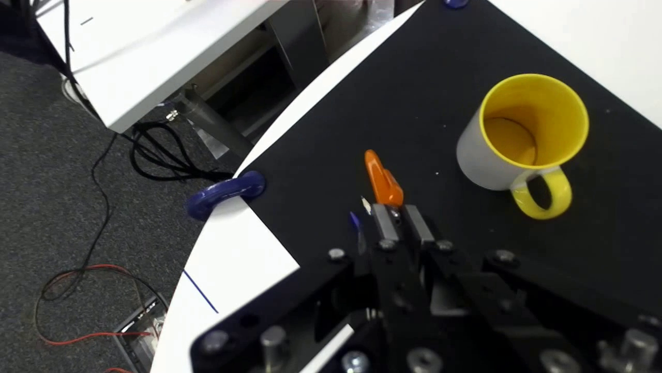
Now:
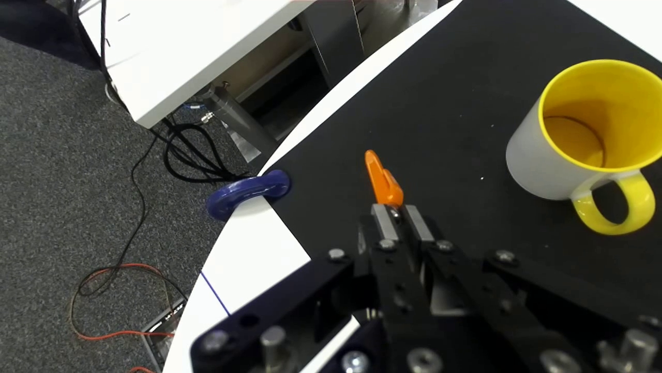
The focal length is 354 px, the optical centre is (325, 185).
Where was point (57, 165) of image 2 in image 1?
[7, 166]
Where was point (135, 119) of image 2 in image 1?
[106, 123]
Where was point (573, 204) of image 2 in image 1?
[512, 194]
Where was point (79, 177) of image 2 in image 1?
[34, 178]
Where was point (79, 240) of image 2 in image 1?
[38, 243]
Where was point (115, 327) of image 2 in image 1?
[84, 330]
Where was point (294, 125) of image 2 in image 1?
[264, 123]
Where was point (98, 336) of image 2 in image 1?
[66, 341]
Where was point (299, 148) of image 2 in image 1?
[273, 149]
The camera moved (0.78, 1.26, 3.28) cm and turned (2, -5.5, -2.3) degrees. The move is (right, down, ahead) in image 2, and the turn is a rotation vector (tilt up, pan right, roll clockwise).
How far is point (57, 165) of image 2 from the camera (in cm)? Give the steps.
Match in image 1: (7, 166)
Lens distortion: small
Corrected for the turn = (7, 166) rotated by (-2, 5.5, 2.3) degrees = (65, 168)
Parallax in x = 65 − 57 = 8 px, too small to triangulate
Estimated depth ≈ 144.4 cm
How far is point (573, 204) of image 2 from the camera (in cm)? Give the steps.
Match in image 1: (512, 194)
Lens distortion: small
Corrected for the turn = (512, 194) rotated by (-2, 5.5, 2.3) degrees = (558, 216)
Parallax in x = 558 − 573 = -15 px
Pixels from centre = 558 − 325 = 233 px
Depth = (focal length × move right − pixels from centre × move ahead) / parallax = (354 × 0.78 − 233 × 3.28) / (-15) = (276.12 − 764.24) / (-15) = -488.12 / (-15) = 32.5 cm
